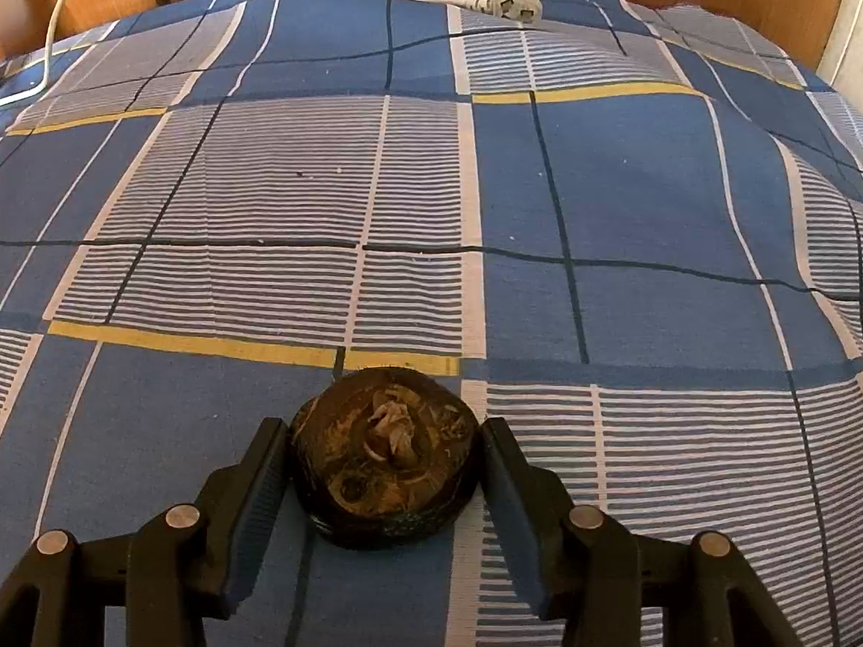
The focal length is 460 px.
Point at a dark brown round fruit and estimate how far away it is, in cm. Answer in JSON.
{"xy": [386, 453], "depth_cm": 9.8}
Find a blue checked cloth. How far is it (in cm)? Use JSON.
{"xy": [613, 218], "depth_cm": 17.1}
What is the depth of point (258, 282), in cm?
16.1
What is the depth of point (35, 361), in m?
0.145
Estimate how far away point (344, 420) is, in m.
0.103
